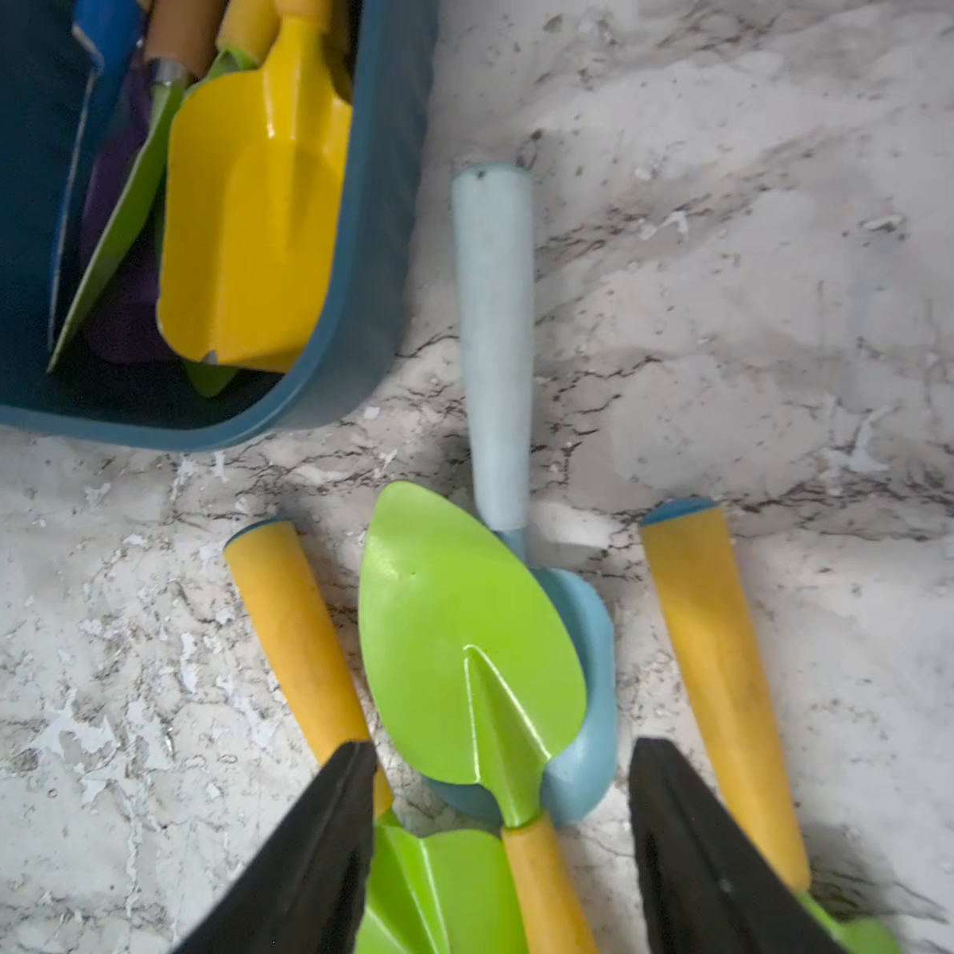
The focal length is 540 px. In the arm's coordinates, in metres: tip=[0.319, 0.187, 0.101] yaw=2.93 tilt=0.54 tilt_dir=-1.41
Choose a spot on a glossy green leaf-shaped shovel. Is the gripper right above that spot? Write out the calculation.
Glossy green leaf-shaped shovel: pixel (472, 667)
Spot straight below the gripper: (544, 649)
Offset right in the image ~ -0.025 m
Offset up in the image ~ -0.008 m
Image right, in the arm's axes = (cos(yaw), sin(yaw)) = (cos(2.93), sin(2.93)) = (-0.978, 0.210)
Image up, in the arm's axes = (-sin(yaw), cos(yaw)) = (-0.210, -0.978)
Move = offset right * image right + offset up * image up = -0.025 * (-0.978, 0.210) + (-0.008) * (-0.210, -0.978) = (0.026, 0.003) m
New position = tip + move = (0.319, 0.187) + (0.026, 0.003) = (0.345, 0.190) m
Distance to move = sqrt(0.026**2 + 0.003**2) = 0.026 m
Lined up (within 0.02 m)? 0.026 >= 0.02, so no
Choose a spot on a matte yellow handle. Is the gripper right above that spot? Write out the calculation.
Matte yellow handle: pixel (689, 554)
Spot straight below the gripper: (544, 649)
Offset right in the image ~ 0.044 m
Offset up in the image ~ 0.031 m
Image right, in the arm's axes = (cos(yaw), sin(yaw)) = (cos(2.93), sin(2.93)) = (-0.978, 0.210)
Image up, in the arm's axes = (-sin(yaw), cos(yaw)) = (-0.210, -0.978)
Move = offset right * image right + offset up * image up = 0.044 * (-0.978, 0.210) + 0.031 * (-0.210, -0.978) = (-0.050, -0.021) m
New position = tip + move = (0.319, 0.187) + (-0.050, -0.021) = (0.269, 0.166) m
Distance to move = sqrt((-0.050)**2 + (-0.021)**2) = 0.054 m
Lined up (within 0.02 m)? 0.054 >= 0.02, so no
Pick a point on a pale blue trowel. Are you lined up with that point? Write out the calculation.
Pale blue trowel: pixel (494, 190)
Spot straight below the gripper: (544, 649)
Offset right in the image ~ -0.011 m
Offset up in the image ~ 0.127 m
Image right, in the arm's axes = (cos(yaw), sin(yaw)) = (cos(2.93), sin(2.93)) = (-0.978, 0.210)
Image up, in the arm's axes = (-sin(yaw), cos(yaw)) = (-0.210, -0.978)
Move = offset right * image right + offset up * image up = -0.011 * (-0.978, 0.210) + 0.127 * (-0.210, -0.978) = (-0.016, -0.127) m
New position = tip + move = (0.319, 0.187) + (-0.016, -0.127) = (0.303, 0.060) m
Distance to move = sqrt((-0.016)**2 + (-0.127)**2) = 0.128 m
Lined up (within 0.02 m)? 0.128 >= 0.02, so no
